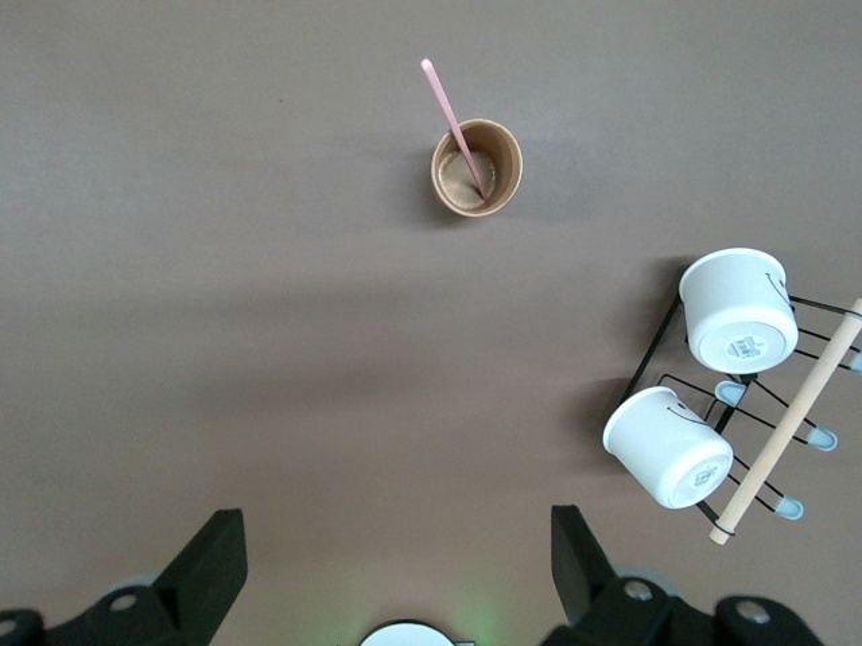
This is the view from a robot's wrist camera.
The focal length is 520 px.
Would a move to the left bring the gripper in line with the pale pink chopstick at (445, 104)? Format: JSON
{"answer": false}
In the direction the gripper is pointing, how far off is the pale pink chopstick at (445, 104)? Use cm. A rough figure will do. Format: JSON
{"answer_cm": 26}
